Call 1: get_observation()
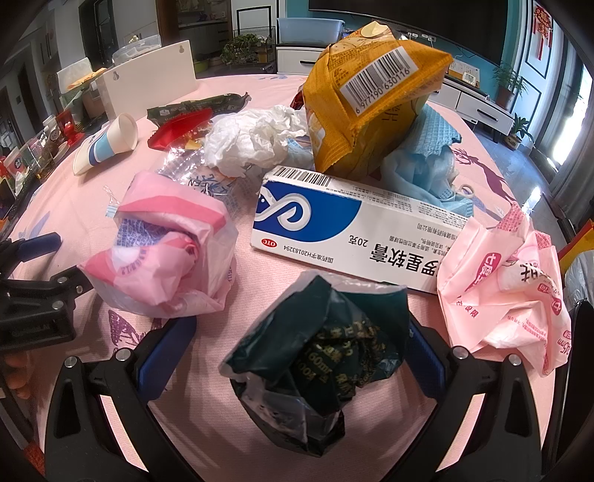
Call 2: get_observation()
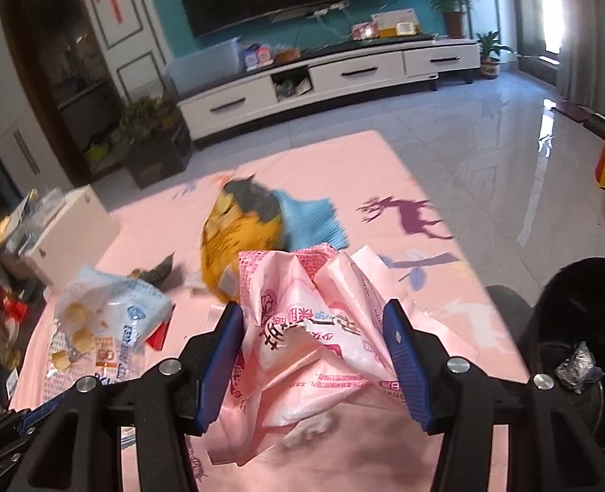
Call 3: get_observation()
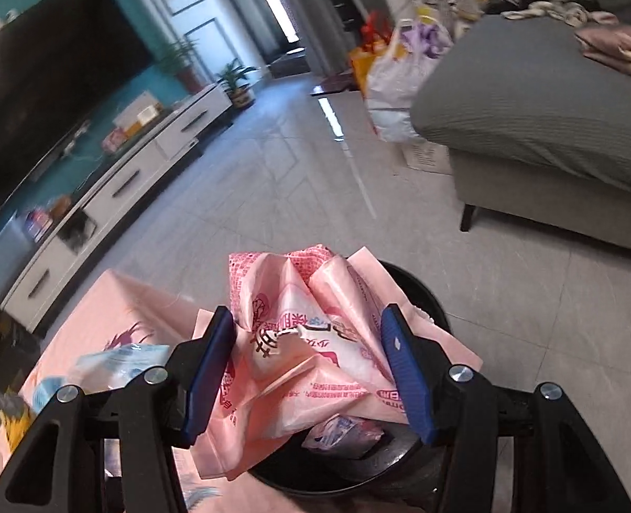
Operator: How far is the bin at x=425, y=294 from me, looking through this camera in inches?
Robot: 10.2
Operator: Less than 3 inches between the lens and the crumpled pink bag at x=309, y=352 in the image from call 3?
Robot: no
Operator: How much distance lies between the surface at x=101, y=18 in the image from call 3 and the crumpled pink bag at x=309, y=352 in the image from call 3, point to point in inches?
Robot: 96.9
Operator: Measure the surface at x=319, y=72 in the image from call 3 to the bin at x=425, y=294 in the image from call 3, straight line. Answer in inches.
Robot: 86.4
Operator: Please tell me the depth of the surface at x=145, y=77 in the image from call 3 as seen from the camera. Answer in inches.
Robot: 69.9
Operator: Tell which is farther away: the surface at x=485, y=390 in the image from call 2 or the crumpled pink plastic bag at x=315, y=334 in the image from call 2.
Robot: crumpled pink plastic bag at x=315, y=334 in the image from call 2
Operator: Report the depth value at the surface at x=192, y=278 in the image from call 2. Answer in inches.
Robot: 14.8
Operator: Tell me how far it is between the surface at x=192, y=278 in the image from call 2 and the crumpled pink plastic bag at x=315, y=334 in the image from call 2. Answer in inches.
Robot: 12.1
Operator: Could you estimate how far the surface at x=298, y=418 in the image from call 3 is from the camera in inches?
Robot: 4.2
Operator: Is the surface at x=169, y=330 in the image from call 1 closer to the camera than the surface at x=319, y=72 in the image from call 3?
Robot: yes
